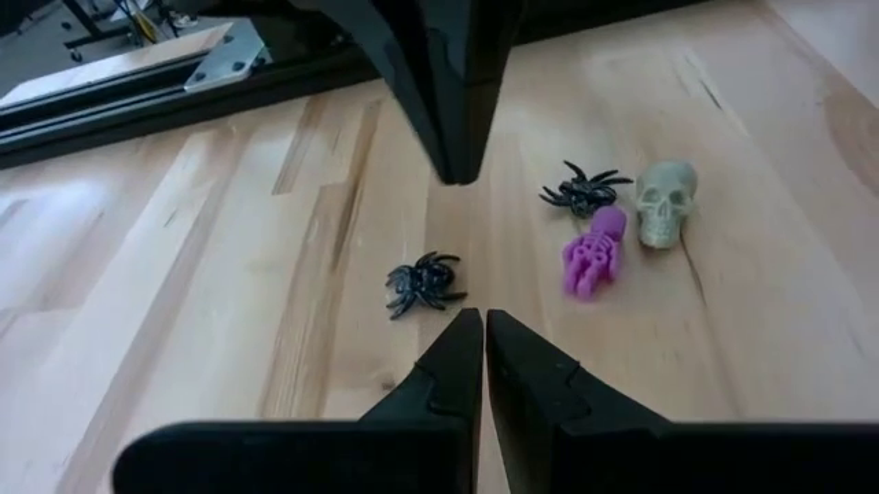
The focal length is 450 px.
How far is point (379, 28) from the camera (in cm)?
13.7
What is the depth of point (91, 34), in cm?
337.7
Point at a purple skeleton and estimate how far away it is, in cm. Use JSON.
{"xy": [594, 254], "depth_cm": 14.6}
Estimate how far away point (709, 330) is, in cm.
13.0
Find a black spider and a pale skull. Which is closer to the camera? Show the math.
Black spider: pixel (423, 280), depth ~ 16.7 cm
Pale skull: pixel (666, 201), depth ~ 14.6 cm
Comparison: 14.6 < 16.7
Closer: pale skull
